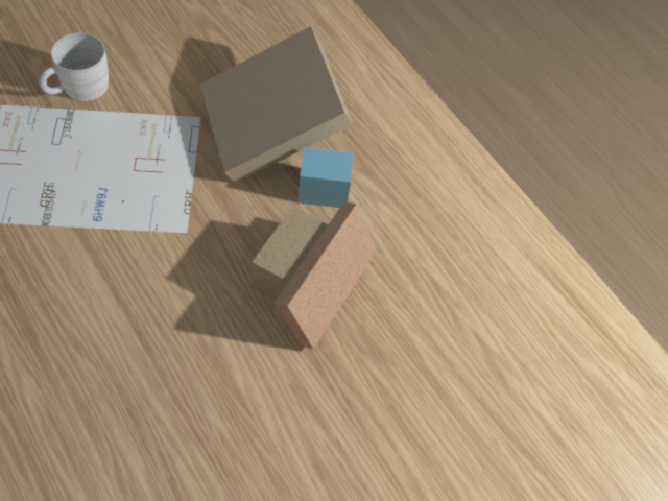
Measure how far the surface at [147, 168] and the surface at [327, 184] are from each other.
10.6 inches
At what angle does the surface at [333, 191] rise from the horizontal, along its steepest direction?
90 deg
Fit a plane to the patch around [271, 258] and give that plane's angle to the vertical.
90 deg
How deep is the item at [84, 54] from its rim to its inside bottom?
2.5 inches
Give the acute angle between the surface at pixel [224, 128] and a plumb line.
63 deg
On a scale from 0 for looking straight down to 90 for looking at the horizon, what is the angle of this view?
32 deg
